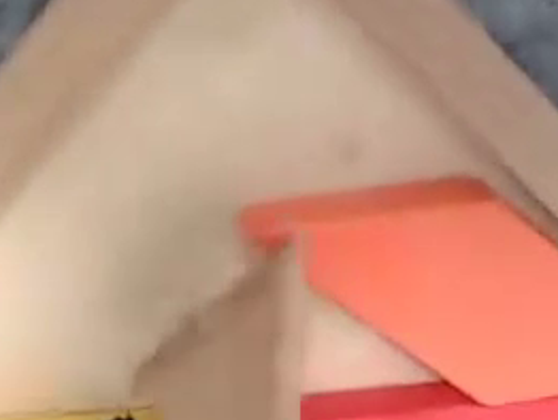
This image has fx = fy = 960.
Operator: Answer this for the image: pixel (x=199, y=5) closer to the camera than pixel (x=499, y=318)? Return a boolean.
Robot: True
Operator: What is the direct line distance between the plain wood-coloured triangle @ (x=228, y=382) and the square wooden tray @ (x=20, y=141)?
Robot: 4.4 cm.
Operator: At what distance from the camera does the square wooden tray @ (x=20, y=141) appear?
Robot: 12.8 cm.
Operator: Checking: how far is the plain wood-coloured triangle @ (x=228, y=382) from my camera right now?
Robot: 13.4 cm.
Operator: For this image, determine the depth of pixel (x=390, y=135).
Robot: 14.1 cm.
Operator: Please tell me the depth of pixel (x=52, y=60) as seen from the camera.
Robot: 12.4 cm.
